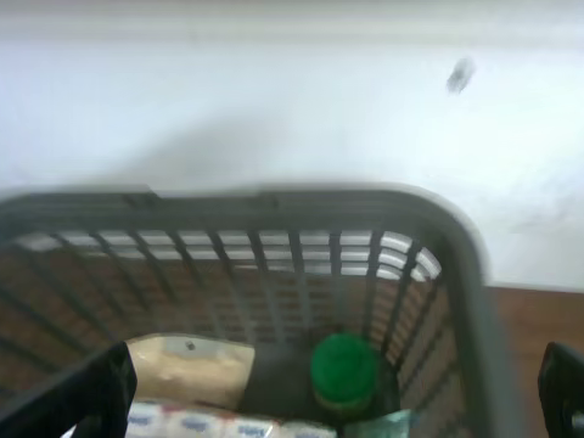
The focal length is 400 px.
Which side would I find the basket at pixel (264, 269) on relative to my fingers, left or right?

Left.

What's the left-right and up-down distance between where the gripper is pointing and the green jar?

0.2 inches right, 10.4 inches down.

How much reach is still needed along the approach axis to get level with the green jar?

10.1 inches.

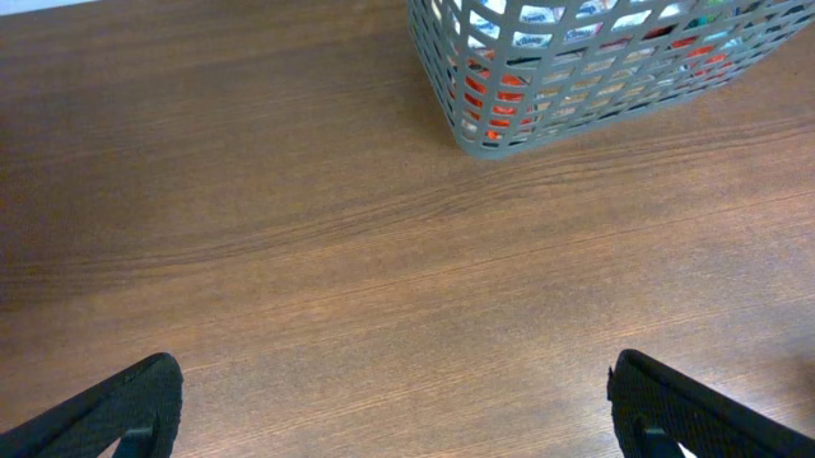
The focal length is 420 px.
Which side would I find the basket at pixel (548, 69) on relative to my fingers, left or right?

Right.

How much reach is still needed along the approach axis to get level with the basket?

10.7 inches.

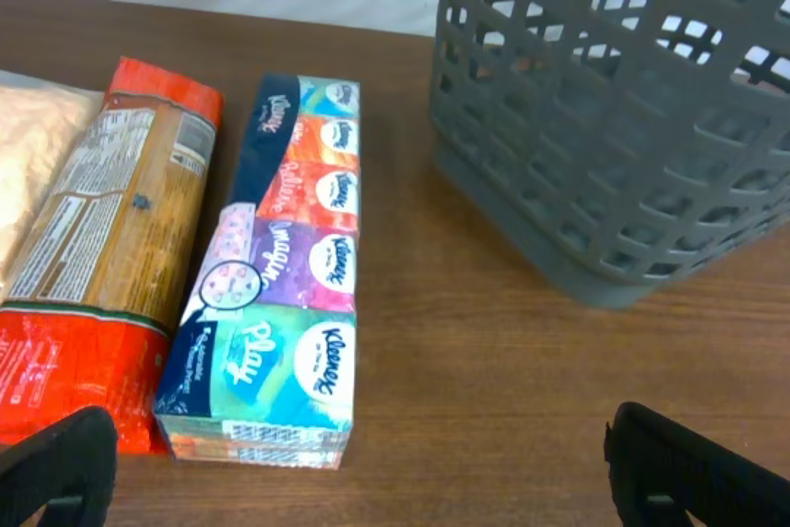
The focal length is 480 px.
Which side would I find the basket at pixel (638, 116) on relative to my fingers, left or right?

Right.

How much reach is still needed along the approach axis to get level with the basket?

5.9 inches.

